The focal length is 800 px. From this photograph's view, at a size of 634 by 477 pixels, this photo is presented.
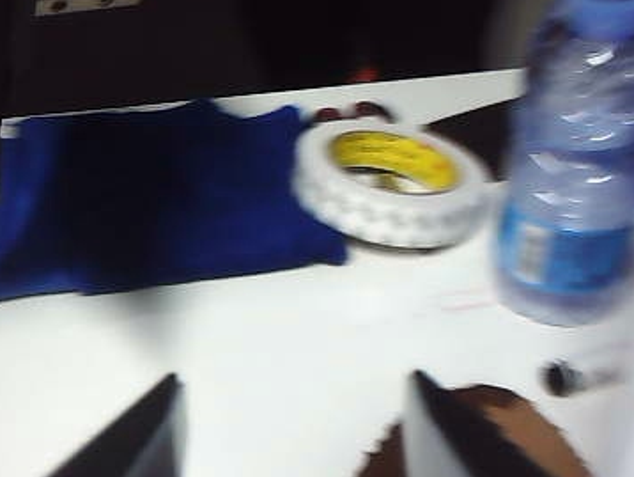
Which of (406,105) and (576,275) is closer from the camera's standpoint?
(576,275)

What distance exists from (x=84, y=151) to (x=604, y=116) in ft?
1.067

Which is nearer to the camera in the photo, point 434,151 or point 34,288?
point 34,288

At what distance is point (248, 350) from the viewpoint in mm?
401

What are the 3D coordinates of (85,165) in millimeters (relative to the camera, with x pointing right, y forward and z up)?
(-149, 511, 47)

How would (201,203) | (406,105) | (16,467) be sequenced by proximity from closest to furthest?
1. (16,467)
2. (201,203)
3. (406,105)

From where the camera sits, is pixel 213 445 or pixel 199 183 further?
pixel 199 183

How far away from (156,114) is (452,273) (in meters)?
0.239

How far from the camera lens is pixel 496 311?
43.3 centimetres

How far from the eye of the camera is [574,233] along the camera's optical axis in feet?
1.264

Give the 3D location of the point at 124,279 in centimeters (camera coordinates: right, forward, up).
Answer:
(-10.4, 43.3, -2.2)

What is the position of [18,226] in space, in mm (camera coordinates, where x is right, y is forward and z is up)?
(-174, 465, 7)

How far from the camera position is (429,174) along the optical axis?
0.497 metres

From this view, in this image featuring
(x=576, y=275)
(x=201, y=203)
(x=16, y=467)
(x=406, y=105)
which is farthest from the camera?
(x=406, y=105)

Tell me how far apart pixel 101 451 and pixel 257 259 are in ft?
1.181

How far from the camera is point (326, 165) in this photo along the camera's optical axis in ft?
1.508

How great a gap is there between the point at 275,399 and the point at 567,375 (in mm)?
136

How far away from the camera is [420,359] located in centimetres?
40.3

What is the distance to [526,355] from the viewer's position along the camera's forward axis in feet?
1.344

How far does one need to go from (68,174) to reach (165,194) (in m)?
0.068

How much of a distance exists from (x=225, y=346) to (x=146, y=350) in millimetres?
39

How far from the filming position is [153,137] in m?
0.537

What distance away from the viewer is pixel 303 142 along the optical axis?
18.85 inches
